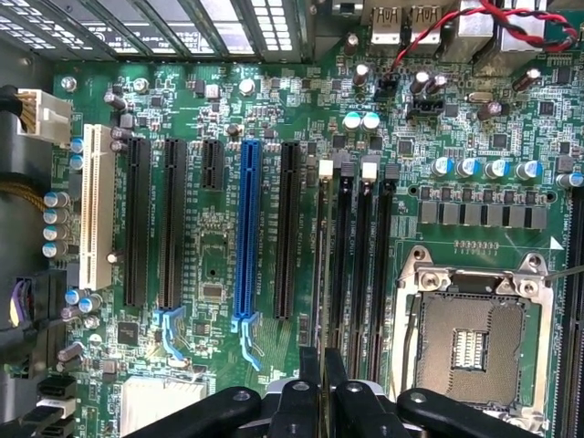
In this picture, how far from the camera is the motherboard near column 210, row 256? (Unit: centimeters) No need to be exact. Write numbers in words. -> Nineteen centimetres
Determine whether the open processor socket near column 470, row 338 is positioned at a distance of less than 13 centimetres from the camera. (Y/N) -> N
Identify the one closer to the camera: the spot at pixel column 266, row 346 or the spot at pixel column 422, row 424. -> The spot at pixel column 422, row 424
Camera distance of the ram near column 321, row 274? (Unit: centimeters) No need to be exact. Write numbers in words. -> Nineteen centimetres
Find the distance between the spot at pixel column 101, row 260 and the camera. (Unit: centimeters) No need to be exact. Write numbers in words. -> Nineteen centimetres
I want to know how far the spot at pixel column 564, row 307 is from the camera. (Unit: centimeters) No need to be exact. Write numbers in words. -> Eighteen centimetres
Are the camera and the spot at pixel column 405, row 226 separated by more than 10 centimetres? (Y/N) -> Y
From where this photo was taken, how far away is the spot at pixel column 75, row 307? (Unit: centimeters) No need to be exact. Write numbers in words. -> Nineteen centimetres
